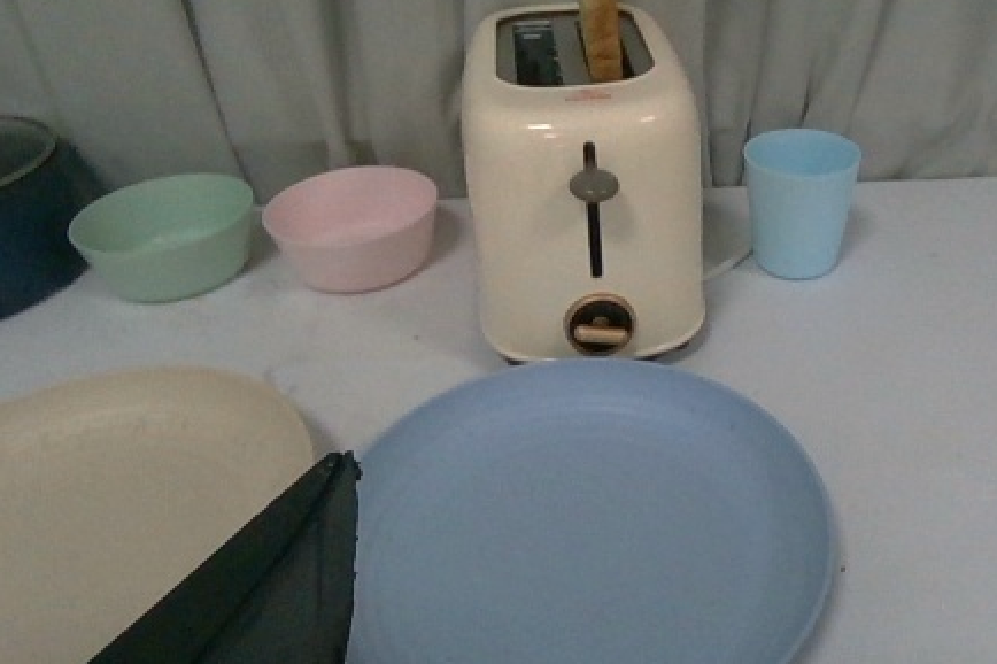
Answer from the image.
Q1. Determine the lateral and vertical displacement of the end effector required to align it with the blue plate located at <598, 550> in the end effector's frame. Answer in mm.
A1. The sideways and vertical offset from the gripper's axis to the blue plate located at <598, 550> is 19 mm to the left and 255 mm down.

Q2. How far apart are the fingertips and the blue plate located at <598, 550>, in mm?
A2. About 334 mm from the blue plate located at <598, 550>.

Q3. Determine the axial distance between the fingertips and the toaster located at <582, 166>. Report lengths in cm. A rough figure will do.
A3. Close to 34 cm.

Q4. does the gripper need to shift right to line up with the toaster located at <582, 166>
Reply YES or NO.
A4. NO

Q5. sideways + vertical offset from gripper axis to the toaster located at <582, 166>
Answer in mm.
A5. The sideways and vertical offset from the gripper's axis to the toaster located at <582, 166> is 28 mm to the left and 122 mm down.

